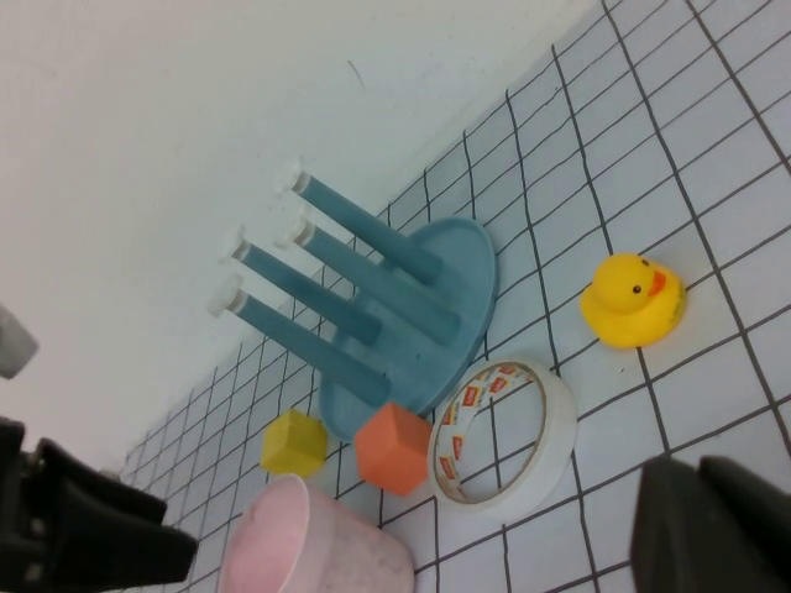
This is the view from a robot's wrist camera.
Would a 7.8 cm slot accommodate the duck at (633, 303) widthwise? yes
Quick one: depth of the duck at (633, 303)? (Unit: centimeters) around 33 cm
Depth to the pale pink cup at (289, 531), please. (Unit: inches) around 15 in
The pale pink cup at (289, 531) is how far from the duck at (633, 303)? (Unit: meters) around 0.20 m
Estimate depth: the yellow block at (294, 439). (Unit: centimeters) around 50 cm
